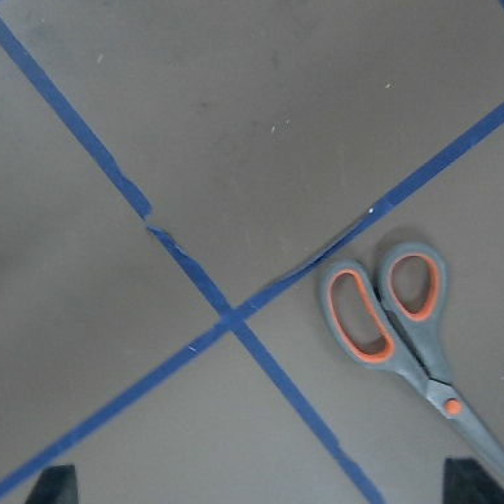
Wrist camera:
**Question:** Moving forward 5 inches along where it's aimed, does the hand stay short of the scissors? Write 1 for yes and 0 for no.
**Answer:** 1

**Question:** What lateral offset do the fingertips have to make up to be aligned with the scissors? Roughly is fine.
**Answer:** About 4 inches right, I think.

